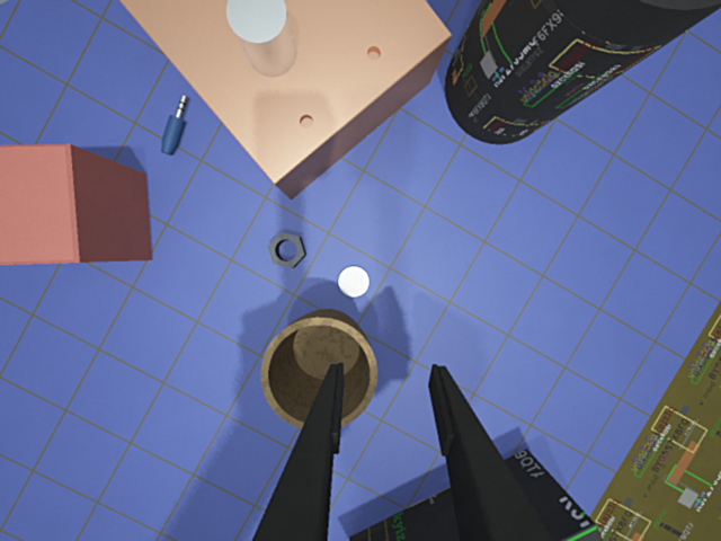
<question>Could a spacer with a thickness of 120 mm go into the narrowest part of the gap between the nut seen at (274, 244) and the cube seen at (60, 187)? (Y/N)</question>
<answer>N</answer>
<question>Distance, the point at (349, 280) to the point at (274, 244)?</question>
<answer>50 mm</answer>
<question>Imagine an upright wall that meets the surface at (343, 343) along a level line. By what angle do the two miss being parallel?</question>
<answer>90 deg</answer>
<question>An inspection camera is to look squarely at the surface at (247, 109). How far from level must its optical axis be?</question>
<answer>90 deg</answer>
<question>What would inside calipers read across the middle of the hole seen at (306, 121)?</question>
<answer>6 mm</answer>
